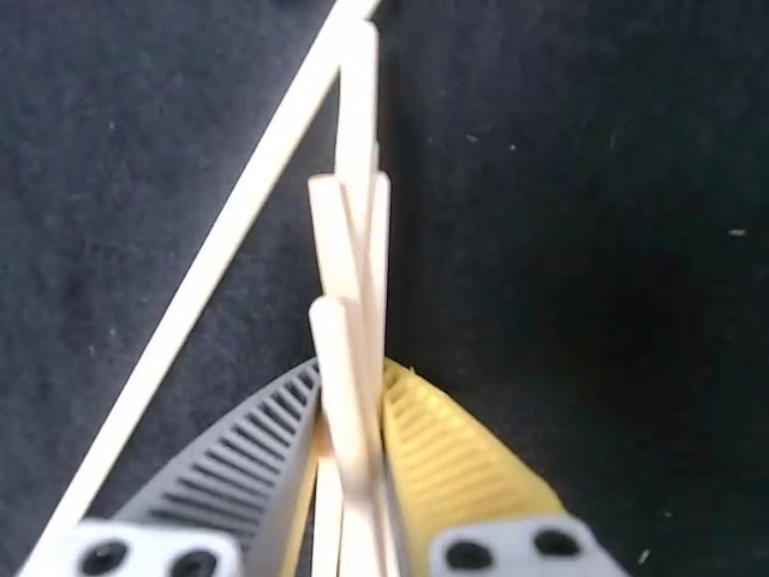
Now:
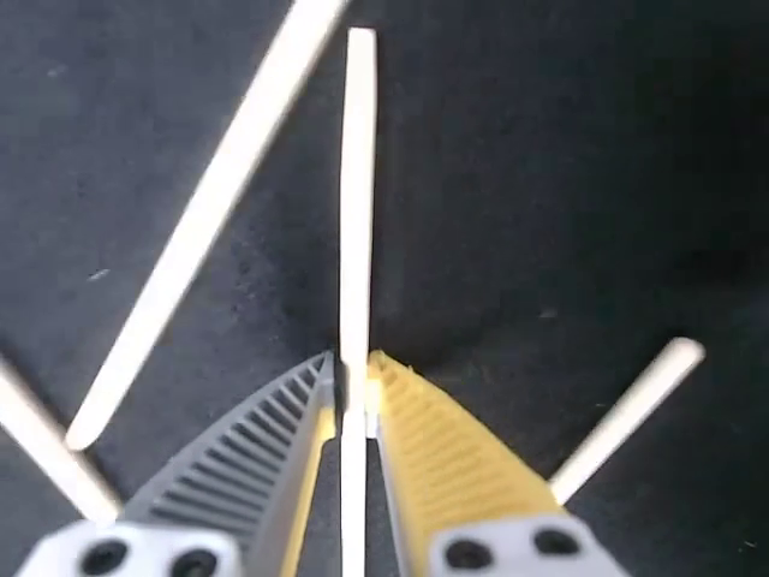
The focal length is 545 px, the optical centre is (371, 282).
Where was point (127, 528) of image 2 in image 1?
on the gripper
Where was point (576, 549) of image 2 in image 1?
on the gripper
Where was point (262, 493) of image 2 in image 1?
moved
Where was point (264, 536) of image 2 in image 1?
on the gripper
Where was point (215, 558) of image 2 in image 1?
on the gripper
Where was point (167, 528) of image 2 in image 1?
on the gripper
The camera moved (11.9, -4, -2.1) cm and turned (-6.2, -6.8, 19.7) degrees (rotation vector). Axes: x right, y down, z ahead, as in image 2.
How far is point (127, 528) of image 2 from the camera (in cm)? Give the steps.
Match in image 1: it moves with the camera, so can't triangulate
Depth by eye ≈ 7.5 cm
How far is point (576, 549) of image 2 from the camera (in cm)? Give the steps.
Match in image 1: it moves with the camera, so can't triangulate
Depth by eye ≈ 7.5 cm
